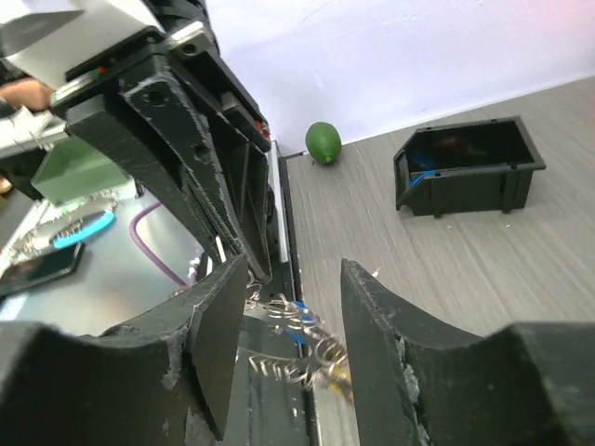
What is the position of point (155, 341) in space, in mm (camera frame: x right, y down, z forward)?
(-24, 20, 60)

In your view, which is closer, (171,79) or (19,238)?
(171,79)

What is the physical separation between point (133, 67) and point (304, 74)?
0.58m

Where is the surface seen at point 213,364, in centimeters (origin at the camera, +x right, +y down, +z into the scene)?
(-2.2, 3.6, 9.3)

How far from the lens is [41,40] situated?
0.14 m

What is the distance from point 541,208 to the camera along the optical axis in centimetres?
48.2

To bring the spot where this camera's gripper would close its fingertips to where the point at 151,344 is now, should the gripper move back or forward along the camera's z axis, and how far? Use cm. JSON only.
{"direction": "back", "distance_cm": 9.3}

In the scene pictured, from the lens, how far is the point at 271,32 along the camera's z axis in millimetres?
625

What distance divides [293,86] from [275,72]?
4.2 cm

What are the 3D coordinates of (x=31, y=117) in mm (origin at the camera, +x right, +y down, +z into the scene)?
(-846, -332, 1138)

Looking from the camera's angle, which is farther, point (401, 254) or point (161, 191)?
point (401, 254)

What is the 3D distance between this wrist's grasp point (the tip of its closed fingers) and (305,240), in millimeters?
401

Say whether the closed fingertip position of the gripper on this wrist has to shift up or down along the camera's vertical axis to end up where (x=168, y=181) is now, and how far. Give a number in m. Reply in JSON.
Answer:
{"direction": "up", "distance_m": 0.038}

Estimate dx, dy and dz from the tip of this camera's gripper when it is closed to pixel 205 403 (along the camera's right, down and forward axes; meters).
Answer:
(-0.019, 0.025, -0.063)

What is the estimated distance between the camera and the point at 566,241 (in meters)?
0.44

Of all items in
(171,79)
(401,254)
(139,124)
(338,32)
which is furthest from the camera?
(338,32)

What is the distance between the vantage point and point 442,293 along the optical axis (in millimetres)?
432

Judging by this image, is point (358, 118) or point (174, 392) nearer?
point (174, 392)

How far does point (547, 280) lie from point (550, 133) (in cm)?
29.7

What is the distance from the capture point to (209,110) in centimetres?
17.8

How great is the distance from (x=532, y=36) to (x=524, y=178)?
0.40 meters

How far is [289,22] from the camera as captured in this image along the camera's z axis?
0.62 metres

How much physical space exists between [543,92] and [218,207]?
0.73 metres

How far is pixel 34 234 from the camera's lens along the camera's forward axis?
73.7cm

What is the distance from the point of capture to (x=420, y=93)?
0.72 m

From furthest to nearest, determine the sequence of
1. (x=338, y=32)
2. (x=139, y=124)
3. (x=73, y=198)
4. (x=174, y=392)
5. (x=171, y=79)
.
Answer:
(x=73, y=198), (x=338, y=32), (x=139, y=124), (x=171, y=79), (x=174, y=392)

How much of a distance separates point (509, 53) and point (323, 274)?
57.0 centimetres
